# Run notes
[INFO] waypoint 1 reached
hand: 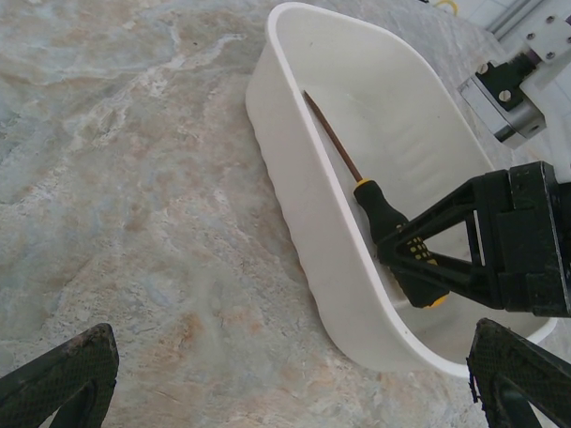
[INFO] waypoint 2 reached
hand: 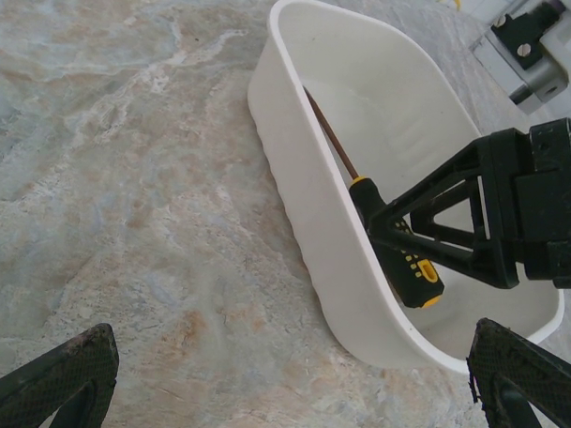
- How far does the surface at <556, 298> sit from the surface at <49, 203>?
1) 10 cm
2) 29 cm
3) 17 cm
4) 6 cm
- 2
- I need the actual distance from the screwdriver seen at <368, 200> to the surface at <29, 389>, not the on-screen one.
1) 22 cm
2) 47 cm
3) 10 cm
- 1
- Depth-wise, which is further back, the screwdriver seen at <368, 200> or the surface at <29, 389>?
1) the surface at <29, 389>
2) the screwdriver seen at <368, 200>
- 2
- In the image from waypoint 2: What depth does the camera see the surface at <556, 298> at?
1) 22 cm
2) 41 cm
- 1
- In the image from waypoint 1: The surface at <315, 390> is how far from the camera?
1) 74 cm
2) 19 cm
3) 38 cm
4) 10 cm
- 2
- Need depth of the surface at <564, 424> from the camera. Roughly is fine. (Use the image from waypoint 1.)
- 6 cm.
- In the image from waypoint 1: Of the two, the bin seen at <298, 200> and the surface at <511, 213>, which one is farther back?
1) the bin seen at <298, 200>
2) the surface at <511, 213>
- 1
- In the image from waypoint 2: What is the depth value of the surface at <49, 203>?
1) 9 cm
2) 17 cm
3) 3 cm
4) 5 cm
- 2
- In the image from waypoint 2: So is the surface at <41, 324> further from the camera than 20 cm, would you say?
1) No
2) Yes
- 1
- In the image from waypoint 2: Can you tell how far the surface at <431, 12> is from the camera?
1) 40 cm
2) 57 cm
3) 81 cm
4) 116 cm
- 2
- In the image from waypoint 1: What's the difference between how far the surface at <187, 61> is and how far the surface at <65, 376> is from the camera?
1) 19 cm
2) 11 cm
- 1
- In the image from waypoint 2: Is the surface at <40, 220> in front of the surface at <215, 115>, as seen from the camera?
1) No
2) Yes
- 2
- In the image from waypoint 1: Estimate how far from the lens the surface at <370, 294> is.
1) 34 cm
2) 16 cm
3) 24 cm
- 2
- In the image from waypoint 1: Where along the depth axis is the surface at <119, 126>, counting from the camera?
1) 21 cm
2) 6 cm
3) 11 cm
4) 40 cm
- 1
